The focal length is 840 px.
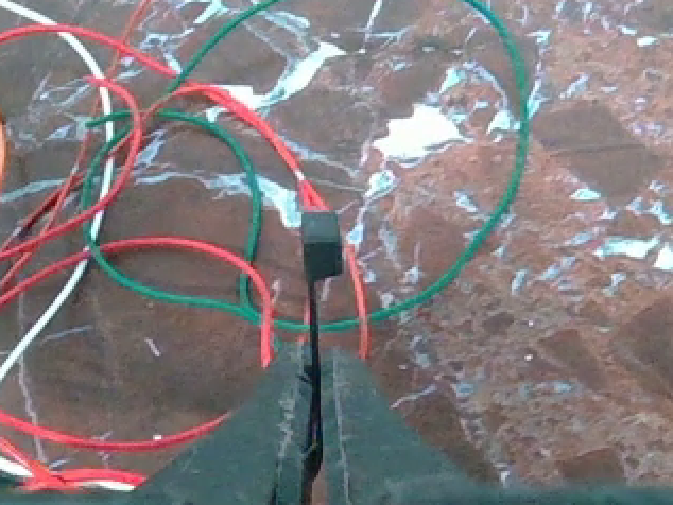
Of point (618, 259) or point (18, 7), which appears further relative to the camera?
point (18, 7)

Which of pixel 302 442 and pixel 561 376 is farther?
pixel 561 376

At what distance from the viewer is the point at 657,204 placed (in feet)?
0.659

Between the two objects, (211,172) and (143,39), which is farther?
(143,39)

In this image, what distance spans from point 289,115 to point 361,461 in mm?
153

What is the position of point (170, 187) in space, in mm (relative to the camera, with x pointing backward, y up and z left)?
(-226, 17, 45)

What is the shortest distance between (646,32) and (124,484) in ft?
0.576

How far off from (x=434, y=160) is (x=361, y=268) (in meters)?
0.035

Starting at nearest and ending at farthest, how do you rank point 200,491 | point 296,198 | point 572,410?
1. point 200,491
2. point 572,410
3. point 296,198

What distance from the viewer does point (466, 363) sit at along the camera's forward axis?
192mm

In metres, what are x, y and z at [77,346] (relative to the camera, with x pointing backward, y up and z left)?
(-0.210, -0.024, 0.066)

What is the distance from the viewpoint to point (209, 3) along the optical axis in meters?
0.251

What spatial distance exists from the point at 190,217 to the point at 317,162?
3.7cm

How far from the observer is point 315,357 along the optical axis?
0.134 metres

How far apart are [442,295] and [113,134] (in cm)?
10.5

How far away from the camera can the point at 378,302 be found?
202 mm

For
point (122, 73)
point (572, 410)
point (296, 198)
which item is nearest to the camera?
point (572, 410)

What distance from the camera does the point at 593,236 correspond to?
200 mm

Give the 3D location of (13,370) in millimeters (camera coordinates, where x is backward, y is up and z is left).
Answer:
(-211, -30, 82)

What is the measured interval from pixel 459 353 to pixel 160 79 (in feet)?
0.390

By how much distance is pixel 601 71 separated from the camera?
219 mm

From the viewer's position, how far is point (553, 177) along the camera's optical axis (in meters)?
0.208

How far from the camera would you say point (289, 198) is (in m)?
0.218
